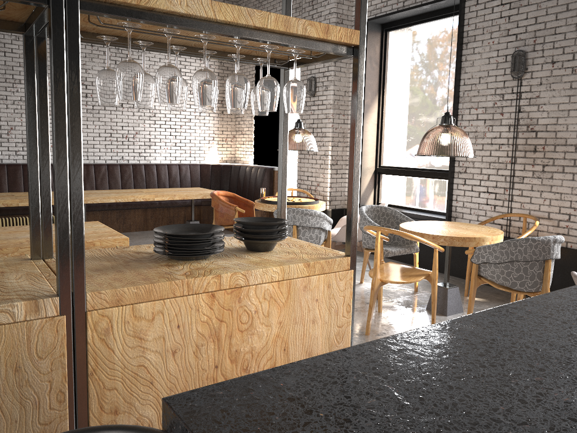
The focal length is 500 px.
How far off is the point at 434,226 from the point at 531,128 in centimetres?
163

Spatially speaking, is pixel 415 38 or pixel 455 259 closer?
pixel 455 259

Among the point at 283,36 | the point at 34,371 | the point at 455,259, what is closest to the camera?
the point at 34,371

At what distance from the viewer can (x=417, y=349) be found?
44.8 inches

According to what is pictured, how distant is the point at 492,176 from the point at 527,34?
1.53 metres

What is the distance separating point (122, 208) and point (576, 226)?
21.7ft

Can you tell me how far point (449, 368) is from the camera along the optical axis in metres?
1.04

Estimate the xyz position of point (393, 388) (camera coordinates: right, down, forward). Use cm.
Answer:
(20, 35, 95)

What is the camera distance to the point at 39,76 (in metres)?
1.99

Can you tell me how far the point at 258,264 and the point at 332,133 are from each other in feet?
18.4

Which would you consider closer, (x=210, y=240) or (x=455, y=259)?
(x=210, y=240)

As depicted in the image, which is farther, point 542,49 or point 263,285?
point 542,49

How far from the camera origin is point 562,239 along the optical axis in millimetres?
3834

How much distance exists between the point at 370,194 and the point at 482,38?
8.81ft

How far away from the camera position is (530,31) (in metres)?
5.23

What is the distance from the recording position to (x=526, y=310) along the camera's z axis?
144cm

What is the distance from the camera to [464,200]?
236 inches

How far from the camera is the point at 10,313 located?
4.93 feet

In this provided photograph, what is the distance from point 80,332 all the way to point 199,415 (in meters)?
0.95

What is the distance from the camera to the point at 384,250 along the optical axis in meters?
5.04

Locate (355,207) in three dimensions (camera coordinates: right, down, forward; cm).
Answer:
(30, 1, 225)

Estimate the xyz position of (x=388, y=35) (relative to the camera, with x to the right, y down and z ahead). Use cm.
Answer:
(145, -248, 724)

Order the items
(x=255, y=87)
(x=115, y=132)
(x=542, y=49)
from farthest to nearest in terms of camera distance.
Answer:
(x=115, y=132) → (x=542, y=49) → (x=255, y=87)
